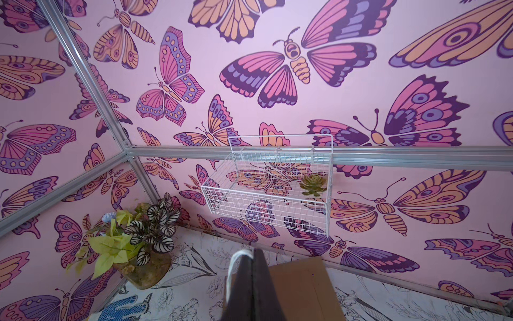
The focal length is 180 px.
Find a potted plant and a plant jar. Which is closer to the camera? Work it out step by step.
Potted plant: pixel (134, 244), depth ≈ 53.4 cm
Plant jar: pixel (145, 275), depth ≈ 64.3 cm
Compare the depths: 53.4 < 64.3
Answer: potted plant
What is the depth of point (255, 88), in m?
0.441
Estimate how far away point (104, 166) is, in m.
0.672
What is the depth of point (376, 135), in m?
0.390
